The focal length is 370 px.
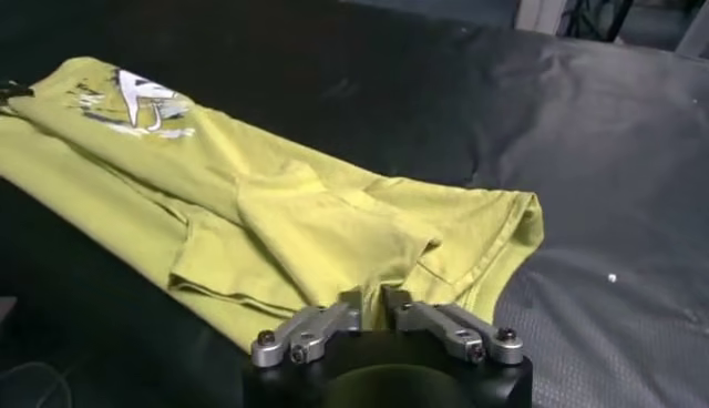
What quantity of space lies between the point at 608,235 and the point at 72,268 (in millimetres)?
439

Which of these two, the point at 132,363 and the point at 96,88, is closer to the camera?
the point at 132,363

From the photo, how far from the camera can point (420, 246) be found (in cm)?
26.4

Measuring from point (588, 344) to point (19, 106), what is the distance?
0.579 m

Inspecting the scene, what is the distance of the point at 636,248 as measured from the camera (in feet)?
0.921

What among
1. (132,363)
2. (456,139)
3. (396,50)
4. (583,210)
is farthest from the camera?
(396,50)

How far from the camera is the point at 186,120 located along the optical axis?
0.386 meters

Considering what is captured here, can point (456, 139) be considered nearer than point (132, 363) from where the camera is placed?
No

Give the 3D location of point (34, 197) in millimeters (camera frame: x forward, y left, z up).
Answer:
(351, 313, 12)

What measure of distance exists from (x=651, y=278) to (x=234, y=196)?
0.326 m

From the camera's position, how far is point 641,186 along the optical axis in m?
0.324

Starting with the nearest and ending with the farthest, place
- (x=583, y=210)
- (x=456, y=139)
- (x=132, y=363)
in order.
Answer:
(x=132, y=363) → (x=583, y=210) → (x=456, y=139)

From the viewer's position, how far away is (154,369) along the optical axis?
23.9 centimetres

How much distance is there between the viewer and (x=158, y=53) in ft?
1.835

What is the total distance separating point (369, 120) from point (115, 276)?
0.286 m

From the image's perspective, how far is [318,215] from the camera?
0.931ft

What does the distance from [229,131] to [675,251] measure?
405 millimetres

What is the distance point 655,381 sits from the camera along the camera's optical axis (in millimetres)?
217

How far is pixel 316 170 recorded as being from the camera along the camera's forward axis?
338mm

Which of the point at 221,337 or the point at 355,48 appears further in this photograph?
the point at 355,48

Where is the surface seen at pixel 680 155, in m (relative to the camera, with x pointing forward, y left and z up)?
(0.348, -0.313, 0.053)

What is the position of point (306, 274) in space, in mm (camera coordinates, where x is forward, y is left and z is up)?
(261, 36, -45)

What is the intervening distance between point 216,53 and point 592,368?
589mm
